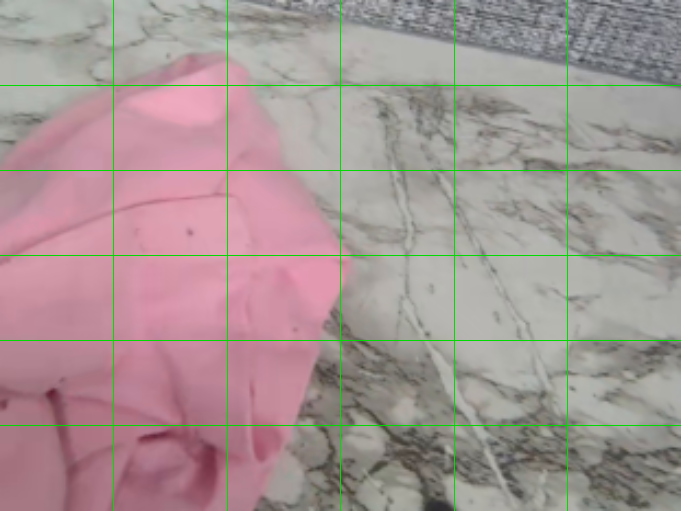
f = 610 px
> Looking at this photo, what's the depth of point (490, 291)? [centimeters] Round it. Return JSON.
{"result_cm": 36}
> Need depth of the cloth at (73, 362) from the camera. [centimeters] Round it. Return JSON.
{"result_cm": 22}
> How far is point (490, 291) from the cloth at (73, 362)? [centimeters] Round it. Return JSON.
{"result_cm": 23}
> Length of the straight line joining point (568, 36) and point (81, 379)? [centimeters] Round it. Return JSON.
{"result_cm": 47}
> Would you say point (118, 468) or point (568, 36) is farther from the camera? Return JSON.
{"result": "point (568, 36)"}
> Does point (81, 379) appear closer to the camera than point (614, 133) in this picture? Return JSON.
{"result": true}
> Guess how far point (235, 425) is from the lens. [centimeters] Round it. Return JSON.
{"result_cm": 25}
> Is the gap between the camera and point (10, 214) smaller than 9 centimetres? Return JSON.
{"result": false}
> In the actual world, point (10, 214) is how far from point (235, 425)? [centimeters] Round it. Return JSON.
{"result_cm": 12}
